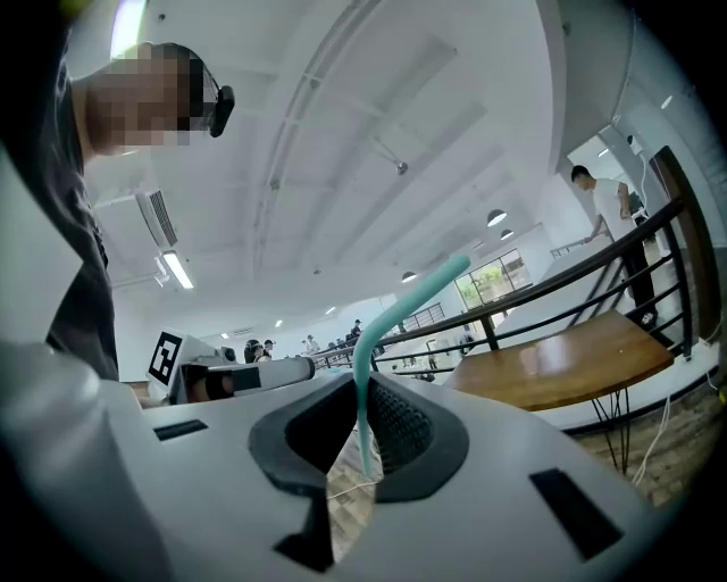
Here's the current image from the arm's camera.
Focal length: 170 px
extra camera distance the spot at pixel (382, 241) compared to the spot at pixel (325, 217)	1.8 meters
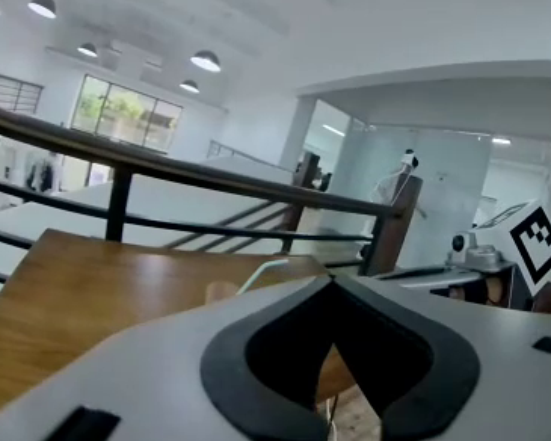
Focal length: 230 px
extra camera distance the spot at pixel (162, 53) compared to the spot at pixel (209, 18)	1.6 meters
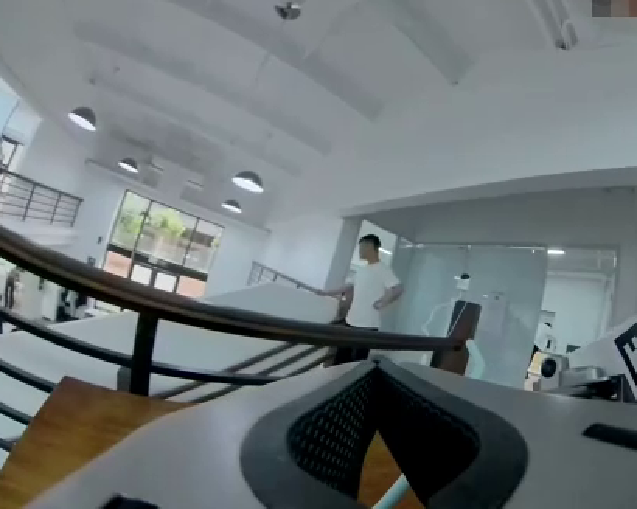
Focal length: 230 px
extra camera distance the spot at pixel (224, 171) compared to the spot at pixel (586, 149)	5.5 meters
